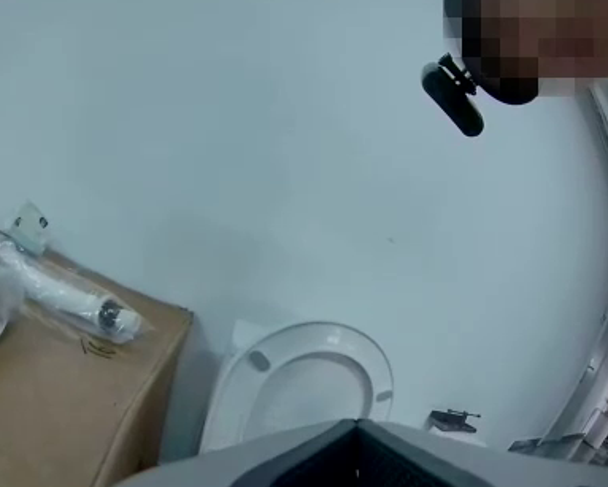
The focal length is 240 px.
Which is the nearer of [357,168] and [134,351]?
[134,351]

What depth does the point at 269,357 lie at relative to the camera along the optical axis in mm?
356

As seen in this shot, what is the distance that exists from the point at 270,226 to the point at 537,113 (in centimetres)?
125.4

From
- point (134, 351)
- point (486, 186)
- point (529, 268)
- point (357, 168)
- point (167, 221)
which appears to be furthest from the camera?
point (529, 268)

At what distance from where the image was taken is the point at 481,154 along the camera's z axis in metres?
0.693

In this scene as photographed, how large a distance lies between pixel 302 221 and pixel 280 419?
17.23 inches

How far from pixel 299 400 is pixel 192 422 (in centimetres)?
42.9

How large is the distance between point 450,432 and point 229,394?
2.961 ft

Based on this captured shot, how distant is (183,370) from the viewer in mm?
548

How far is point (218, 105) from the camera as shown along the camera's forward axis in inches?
21.29

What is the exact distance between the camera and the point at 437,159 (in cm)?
65.8

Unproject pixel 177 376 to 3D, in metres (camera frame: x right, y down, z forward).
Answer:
(-0.351, 0.329, 0.546)

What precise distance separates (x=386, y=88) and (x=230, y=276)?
64.5cm

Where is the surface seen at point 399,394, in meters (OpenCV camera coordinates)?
(0.327, 0.525, 0.681)

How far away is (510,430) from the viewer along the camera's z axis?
91.2 cm

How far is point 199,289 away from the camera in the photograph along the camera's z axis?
0.552m

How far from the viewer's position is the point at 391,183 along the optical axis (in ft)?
2.076

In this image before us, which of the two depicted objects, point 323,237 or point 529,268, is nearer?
point 323,237

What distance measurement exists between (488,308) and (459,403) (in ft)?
1.537

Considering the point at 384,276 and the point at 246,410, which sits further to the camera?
the point at 384,276

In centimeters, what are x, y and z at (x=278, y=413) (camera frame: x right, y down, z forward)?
(-5.7, 29.9, 36.3)

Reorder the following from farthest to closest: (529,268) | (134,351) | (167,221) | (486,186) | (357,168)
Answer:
1. (529,268)
2. (486,186)
3. (357,168)
4. (167,221)
5. (134,351)

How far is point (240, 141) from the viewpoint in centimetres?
55.7
